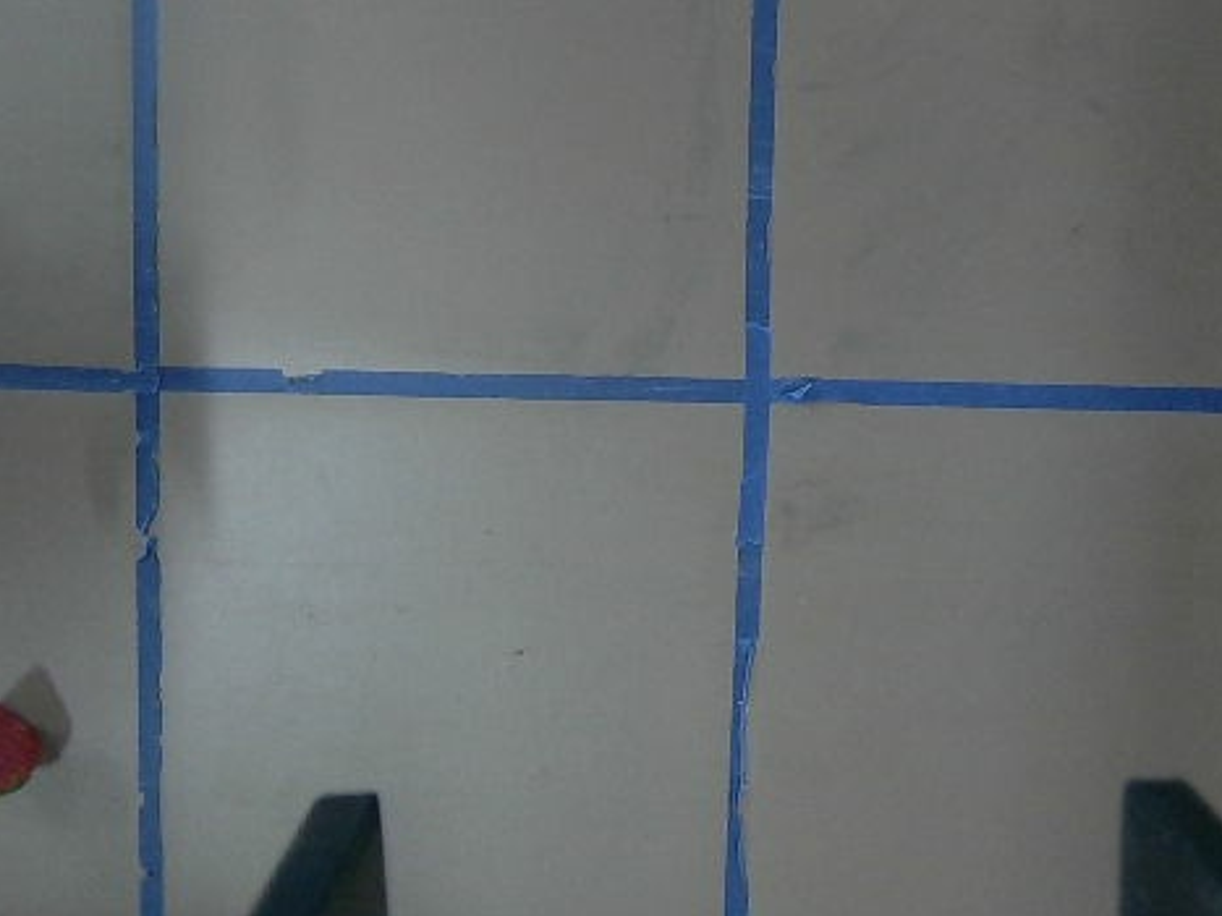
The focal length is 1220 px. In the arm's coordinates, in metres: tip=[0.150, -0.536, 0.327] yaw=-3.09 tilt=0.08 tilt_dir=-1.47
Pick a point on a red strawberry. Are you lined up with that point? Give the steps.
Red strawberry: pixel (1, 752)
Where the gripper would land: (696, 505)
Error right in the image ≈ -0.272 m
Error up in the image ≈ -0.087 m
Image right, in the arm's axes = (cos(yaw), sin(yaw)) = (cos(-3.09), sin(-3.09)) = (-0.999, -0.052)
Image up, in the arm's axes = (-sin(yaw), cos(yaw)) = (0.052, -0.999)
Move = error right * image right + error up * image up = -0.272 * (-0.999, -0.052) + (-0.087) * (0.052, -0.999) = (0.267, 0.101) m
New position = tip + move = (0.150, -0.536) + (0.267, 0.101) = (0.417, -0.435) m
Distance to move = sqrt(0.267^2 + 0.101^2) = 0.285 m
Lined up (within 0.02 m)? 0.285 >= 0.02, so no
